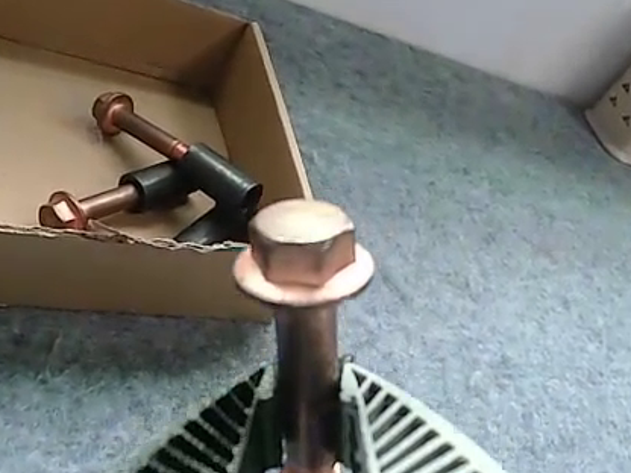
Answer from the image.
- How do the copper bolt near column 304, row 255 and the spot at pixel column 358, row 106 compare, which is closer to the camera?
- The copper bolt near column 304, row 255 is in front.
